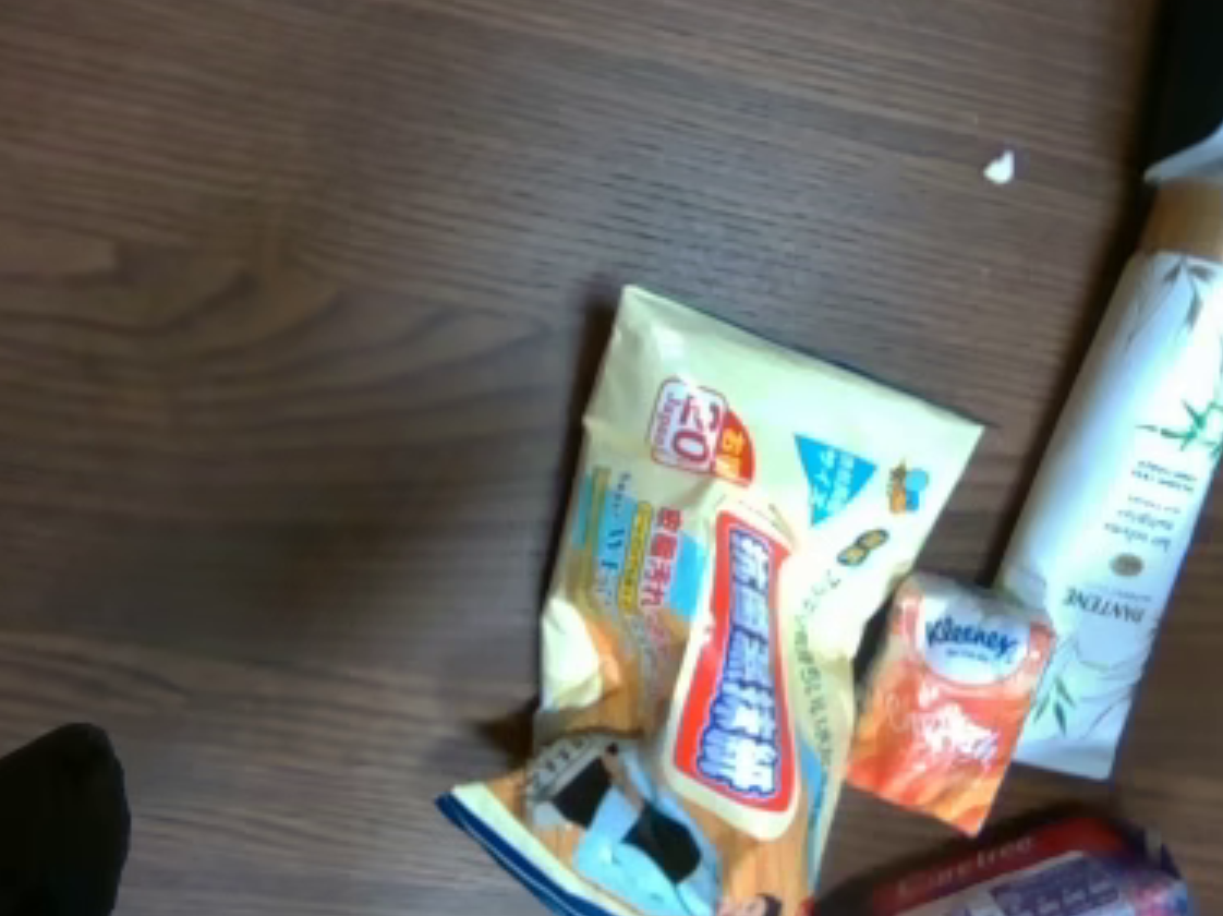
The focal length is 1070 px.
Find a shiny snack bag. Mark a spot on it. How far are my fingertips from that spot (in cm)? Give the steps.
Where the fingertips would meet: pixel (657, 792), depth ≈ 9.5 cm
Shiny snack bag: pixel (770, 472), depth ≈ 32.1 cm
Forward = object depth - fingertip depth = 32.1 - 9.5 = 22.6 cm
Right of the fingertips ≈ 3.2 cm
Down from the fingertips ≈ -1.7 cm
Distance = √(forward² + right² + down²) = √(22.6² + 3.2² + (-1.7)²) = 22.9 cm
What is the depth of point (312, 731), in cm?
34.6
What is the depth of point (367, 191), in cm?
33.5
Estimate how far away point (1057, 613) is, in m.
0.362
